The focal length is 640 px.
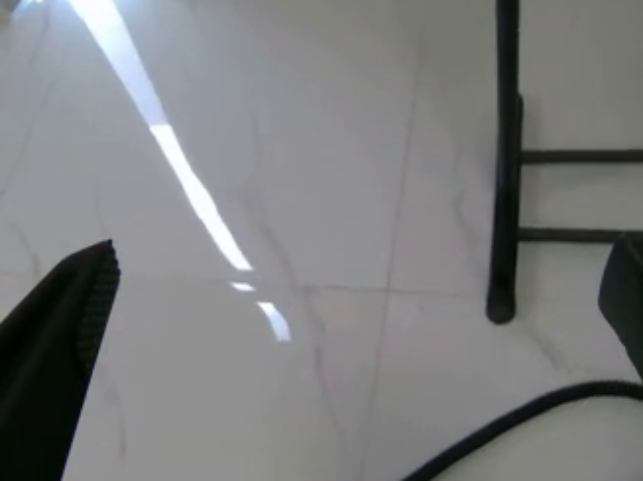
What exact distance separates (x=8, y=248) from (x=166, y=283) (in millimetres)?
354

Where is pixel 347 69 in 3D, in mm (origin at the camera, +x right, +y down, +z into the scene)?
(48, -323, 1235)

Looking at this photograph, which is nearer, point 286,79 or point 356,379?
point 356,379

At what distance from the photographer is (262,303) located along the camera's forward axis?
1.028 metres

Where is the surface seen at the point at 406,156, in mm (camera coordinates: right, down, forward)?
(144, -143, 1107)

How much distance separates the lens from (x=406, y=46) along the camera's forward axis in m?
1.229

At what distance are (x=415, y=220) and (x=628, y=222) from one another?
0.311 meters

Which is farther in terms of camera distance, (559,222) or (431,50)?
(431,50)

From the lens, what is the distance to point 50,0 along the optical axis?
1.556 m

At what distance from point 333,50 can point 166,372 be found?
689 millimetres

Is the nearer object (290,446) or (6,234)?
(290,446)

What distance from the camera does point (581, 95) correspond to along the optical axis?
108.8 cm

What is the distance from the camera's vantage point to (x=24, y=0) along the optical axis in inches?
62.06

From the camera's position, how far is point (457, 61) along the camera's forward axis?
1185mm

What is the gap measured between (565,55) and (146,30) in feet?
2.843

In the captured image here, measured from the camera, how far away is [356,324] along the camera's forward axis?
38.28 inches

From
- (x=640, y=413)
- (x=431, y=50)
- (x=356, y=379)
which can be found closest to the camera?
(x=640, y=413)

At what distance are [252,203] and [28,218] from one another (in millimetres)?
458

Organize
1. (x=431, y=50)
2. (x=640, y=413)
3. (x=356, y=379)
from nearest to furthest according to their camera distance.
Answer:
(x=640, y=413) → (x=356, y=379) → (x=431, y=50)

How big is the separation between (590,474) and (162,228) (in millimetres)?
783

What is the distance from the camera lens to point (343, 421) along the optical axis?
903 millimetres

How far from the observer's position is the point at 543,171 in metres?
1.027

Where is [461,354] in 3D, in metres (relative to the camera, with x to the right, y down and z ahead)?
(0.199, 0.163, 0.914)
